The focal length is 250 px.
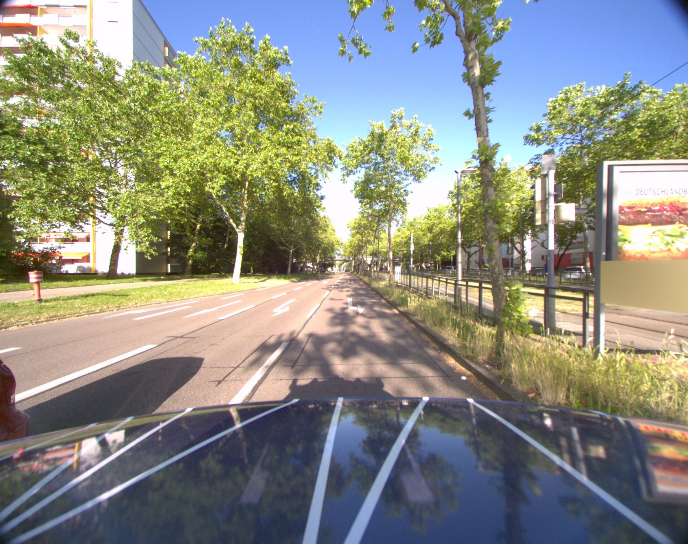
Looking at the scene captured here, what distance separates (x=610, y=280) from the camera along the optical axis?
10.6ft

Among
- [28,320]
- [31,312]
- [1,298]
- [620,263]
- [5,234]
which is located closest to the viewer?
[620,263]

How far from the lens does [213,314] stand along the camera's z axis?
33.6ft

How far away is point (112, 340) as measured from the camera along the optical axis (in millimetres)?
6589

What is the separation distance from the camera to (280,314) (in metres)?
9.82

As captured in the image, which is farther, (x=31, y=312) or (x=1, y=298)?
(x=1, y=298)

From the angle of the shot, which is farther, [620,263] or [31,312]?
[31,312]

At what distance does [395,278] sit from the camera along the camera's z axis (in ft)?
58.6

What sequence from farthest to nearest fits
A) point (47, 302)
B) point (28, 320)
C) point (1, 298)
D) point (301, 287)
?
1. point (301, 287)
2. point (1, 298)
3. point (47, 302)
4. point (28, 320)

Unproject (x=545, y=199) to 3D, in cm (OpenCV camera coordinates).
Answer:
(449, -163, 572)

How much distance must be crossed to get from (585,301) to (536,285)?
598 inches

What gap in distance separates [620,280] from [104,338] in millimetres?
10729

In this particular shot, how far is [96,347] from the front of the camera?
591 centimetres

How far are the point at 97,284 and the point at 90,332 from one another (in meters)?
13.3

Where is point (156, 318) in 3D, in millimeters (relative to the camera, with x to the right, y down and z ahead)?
(-7153, 1754, 9431)

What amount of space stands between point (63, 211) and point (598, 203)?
72.4 ft

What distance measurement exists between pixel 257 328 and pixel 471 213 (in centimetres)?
3113

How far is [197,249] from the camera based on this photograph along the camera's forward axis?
1453 inches

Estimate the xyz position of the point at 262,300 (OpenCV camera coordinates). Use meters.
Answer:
(-4.79, 1.63, 14.45)

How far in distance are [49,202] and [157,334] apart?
1442 cm

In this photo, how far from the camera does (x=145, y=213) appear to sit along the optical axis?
16.2 metres

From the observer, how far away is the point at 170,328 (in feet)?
25.8

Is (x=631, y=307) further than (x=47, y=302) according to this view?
No
